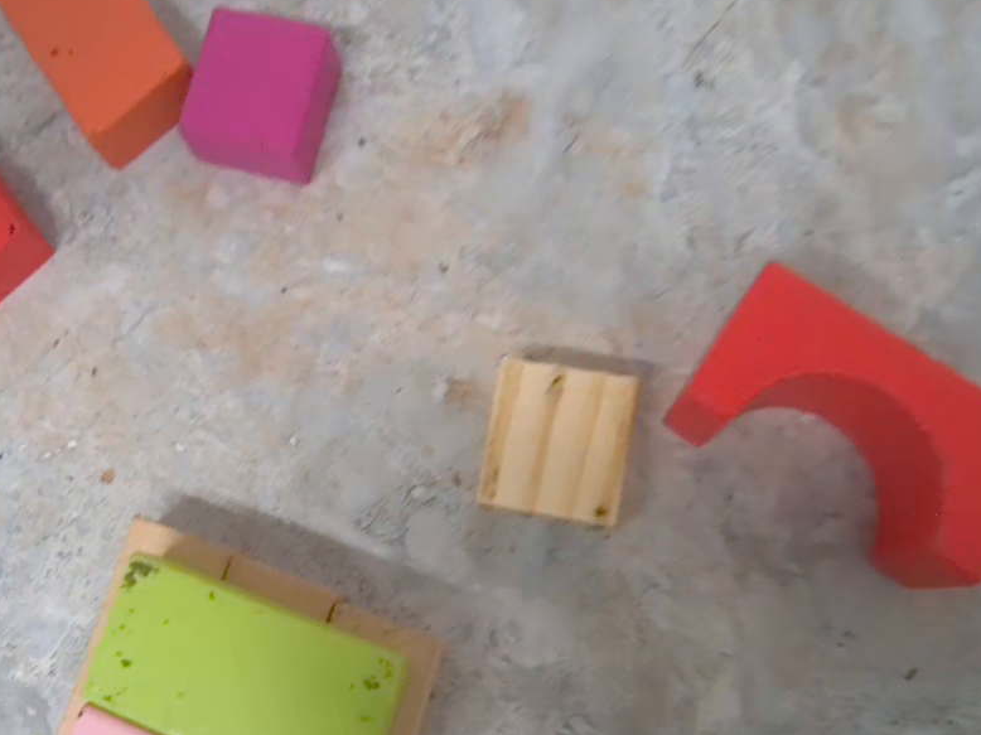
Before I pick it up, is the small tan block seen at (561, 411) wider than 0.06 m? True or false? false
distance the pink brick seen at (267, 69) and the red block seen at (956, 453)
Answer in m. 0.163
